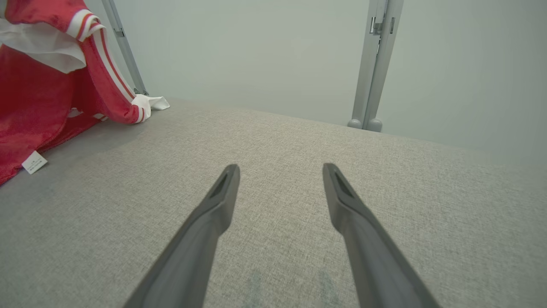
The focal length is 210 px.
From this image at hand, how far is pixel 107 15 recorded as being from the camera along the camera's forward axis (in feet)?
2.642

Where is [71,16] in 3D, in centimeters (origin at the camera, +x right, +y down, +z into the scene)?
(-24.6, -16.5, 24.0)

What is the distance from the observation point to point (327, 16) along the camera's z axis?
518mm

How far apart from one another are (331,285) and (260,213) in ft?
0.255

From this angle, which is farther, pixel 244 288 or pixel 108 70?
pixel 108 70

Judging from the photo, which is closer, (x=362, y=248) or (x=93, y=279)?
(x=362, y=248)

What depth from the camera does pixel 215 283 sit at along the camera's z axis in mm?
142

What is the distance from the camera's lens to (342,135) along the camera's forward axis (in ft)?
1.016

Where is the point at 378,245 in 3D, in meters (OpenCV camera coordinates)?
(0.032, 0.029, 0.065)

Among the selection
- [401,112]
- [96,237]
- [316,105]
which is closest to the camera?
[96,237]

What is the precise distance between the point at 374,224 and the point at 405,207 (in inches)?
5.67

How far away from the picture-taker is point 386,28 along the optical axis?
0.489 metres

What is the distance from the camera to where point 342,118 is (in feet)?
2.091

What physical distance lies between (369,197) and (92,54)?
0.390 m

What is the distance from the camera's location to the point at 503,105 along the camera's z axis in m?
0.461

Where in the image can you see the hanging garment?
(38, 107)

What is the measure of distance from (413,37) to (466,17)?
9.8 cm

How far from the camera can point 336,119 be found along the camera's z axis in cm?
64.4
